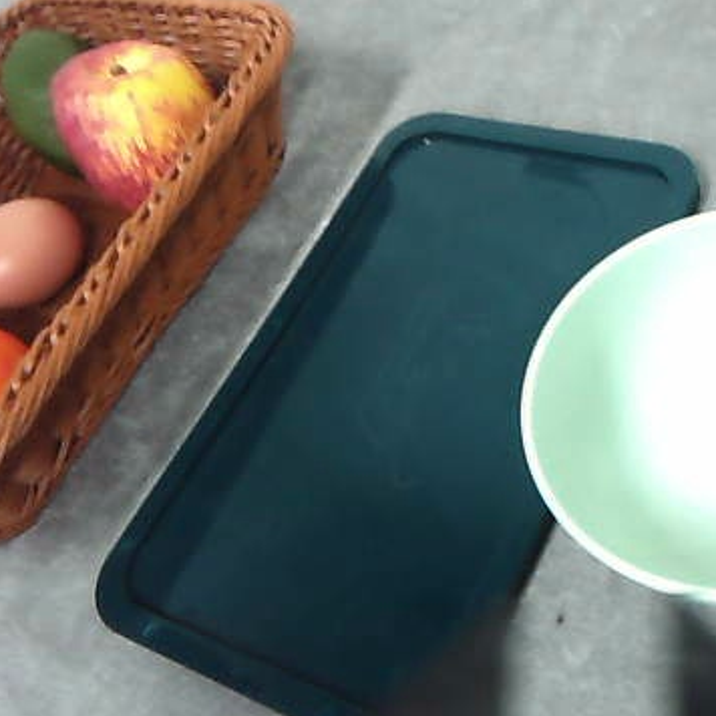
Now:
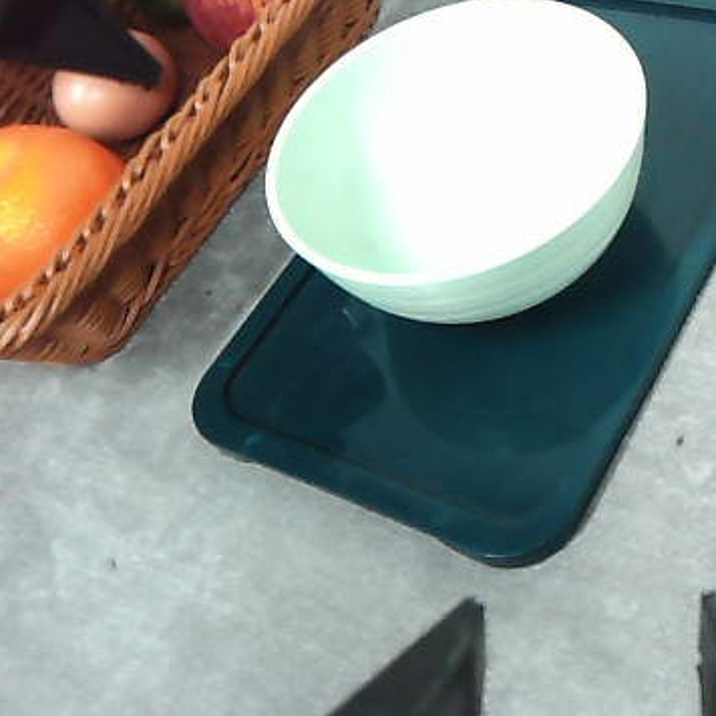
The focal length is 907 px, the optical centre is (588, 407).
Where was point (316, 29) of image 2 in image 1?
[213, 191]
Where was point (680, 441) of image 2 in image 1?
[561, 620]
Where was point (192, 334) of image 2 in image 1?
[99, 509]
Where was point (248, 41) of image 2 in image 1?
[136, 223]
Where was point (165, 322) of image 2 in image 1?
[75, 495]
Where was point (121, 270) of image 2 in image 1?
[22, 459]
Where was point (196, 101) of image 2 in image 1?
[85, 290]
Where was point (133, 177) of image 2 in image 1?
[24, 377]
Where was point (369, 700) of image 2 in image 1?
on the gripper
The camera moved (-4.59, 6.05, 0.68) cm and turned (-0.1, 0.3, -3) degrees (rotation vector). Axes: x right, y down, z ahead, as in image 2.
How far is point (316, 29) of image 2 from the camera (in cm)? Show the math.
Same point in image 1: (213, 191)
Lens distortion: small
With the camera's turn undone = (213, 191) rotated by (0.1, -0.3, 3) degrees = (219, 169)
Disparity in y = 169 - 29 = 140 px
Pixels from centre = 169 - 407 = -238 px
Depth = (focal length · move down - pixels from centre · move ahead) / disparity = (907 · 6.05 - (-238) · 0.68) / 140 = (5487.35 - (-161.84)) / 140 = 5649.19 / 140 = 40.4 cm
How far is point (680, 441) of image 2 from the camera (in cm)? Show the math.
Same point in image 1: (561, 620)
Lens distortion: small
With the camera's turn undone = (561, 620) rotated by (0.1, -0.3, 3) degrees = (545, 617)
Disparity in y = 617 - 441 = 176 px
Pixels from centre = 617 - 407 = 210 px
Depth = (focal length · move down - pixels from centre · move ahead) / disparity = (907 · 6.05 - 210 · 0.68) / 176 = (5487.35 - 142.8) / 176 = 5344.55 / 176 = 30.4 cm
